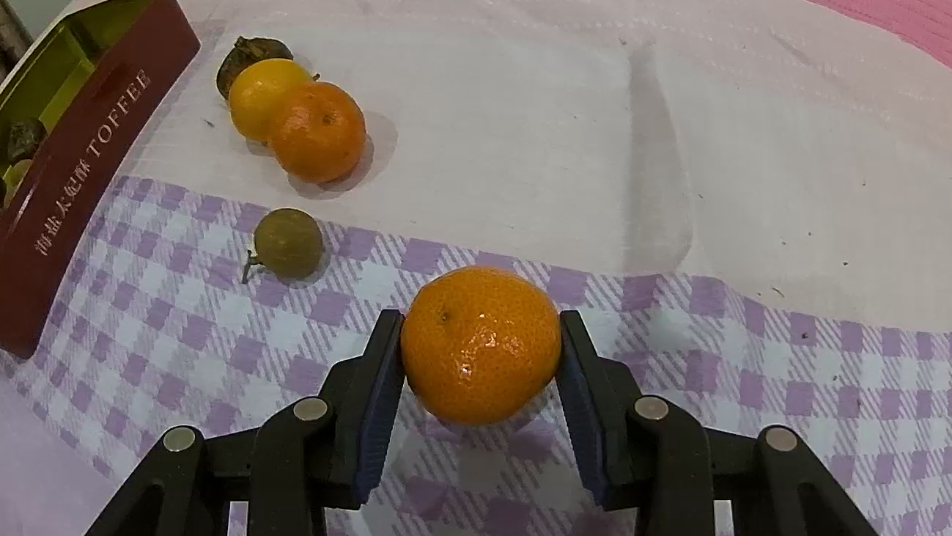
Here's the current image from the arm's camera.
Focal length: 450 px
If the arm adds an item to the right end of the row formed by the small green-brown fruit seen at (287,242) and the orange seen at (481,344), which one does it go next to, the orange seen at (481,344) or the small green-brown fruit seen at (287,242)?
The orange
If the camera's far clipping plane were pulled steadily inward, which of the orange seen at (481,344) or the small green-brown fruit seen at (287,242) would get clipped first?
The small green-brown fruit
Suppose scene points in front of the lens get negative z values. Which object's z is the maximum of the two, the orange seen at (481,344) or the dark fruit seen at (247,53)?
The orange
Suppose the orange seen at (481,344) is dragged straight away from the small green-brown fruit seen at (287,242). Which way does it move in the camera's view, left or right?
Right
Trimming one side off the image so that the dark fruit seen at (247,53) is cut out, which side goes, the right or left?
Left
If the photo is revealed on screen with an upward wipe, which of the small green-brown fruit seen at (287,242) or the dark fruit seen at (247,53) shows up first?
The small green-brown fruit
